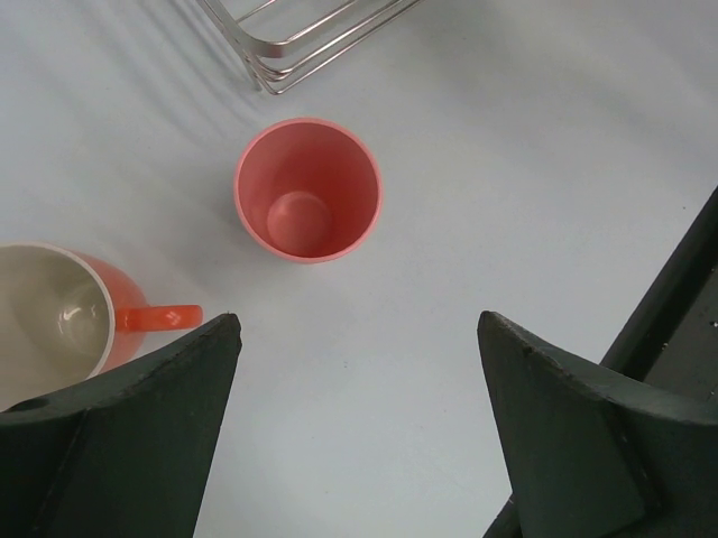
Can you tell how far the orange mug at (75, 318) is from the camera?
297 mm
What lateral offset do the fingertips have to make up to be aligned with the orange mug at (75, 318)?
194 mm to the left
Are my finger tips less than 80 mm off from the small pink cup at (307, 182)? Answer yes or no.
no
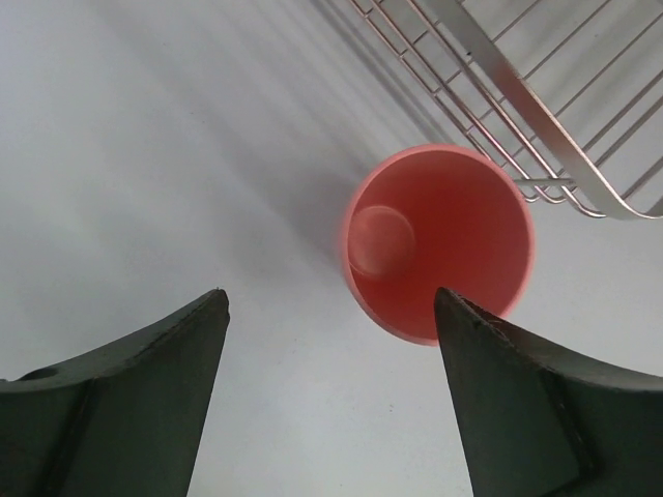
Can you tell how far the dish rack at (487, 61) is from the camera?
157 mm
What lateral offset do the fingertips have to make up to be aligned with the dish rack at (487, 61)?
62 mm to the right
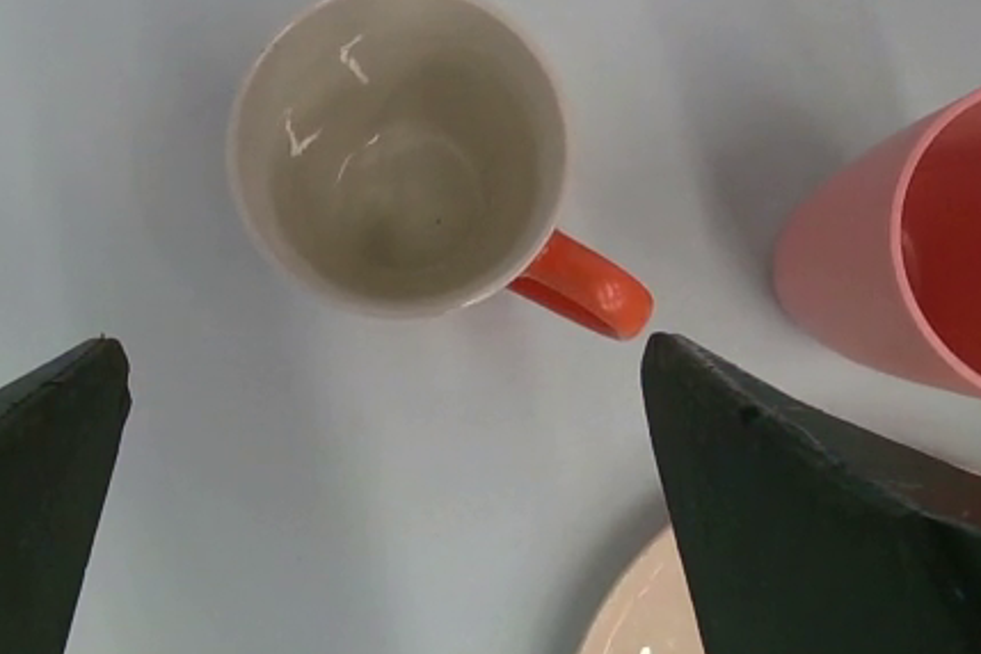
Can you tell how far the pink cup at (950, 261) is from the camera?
286 mm
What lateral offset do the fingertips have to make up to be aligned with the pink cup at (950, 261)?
182 mm to the right
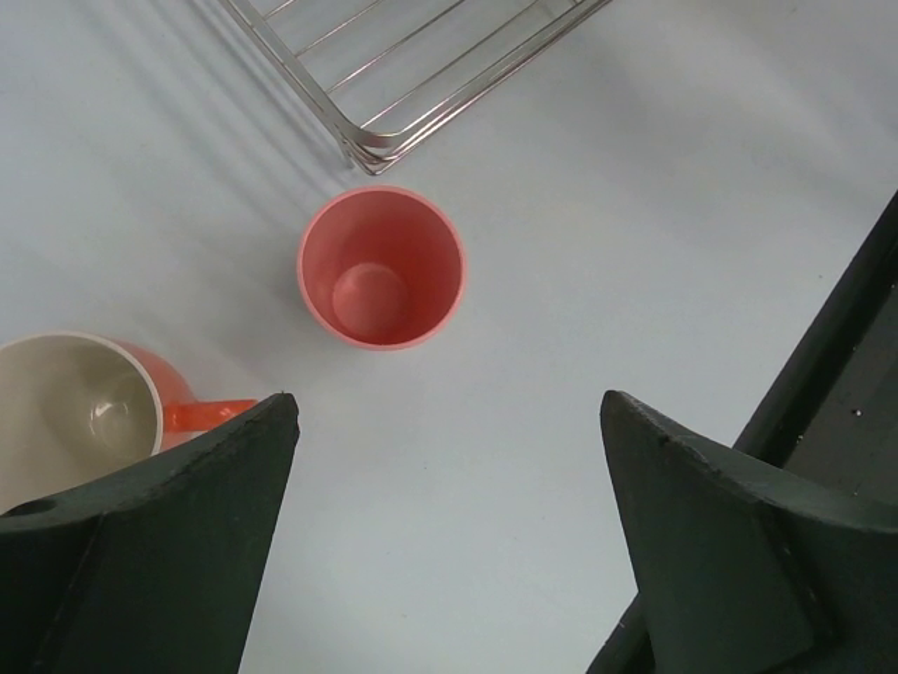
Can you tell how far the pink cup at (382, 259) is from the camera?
346 mm
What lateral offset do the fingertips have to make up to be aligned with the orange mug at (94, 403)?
205 mm to the left
